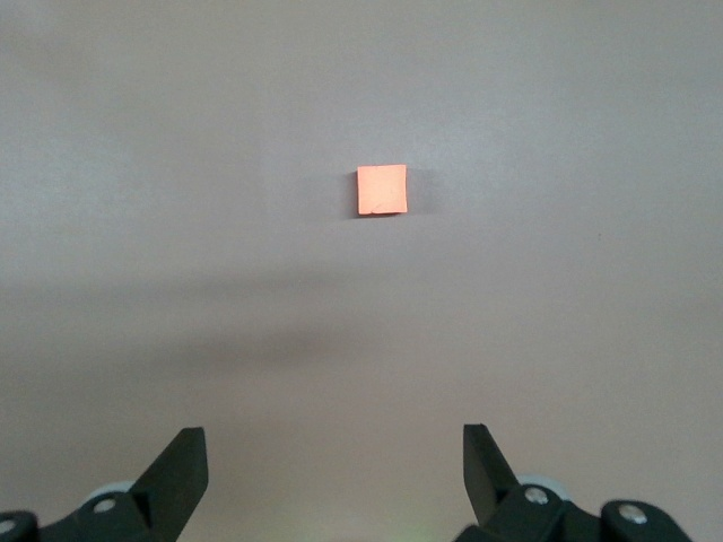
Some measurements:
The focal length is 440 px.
The distance from the camera to the orange block near (381, 191) is 55 cm.
A straight line from the orange block near (381, 191) to the spot at (67, 470) would be 64 cm long.
The depth at the spot at (482, 285) is 63 cm.
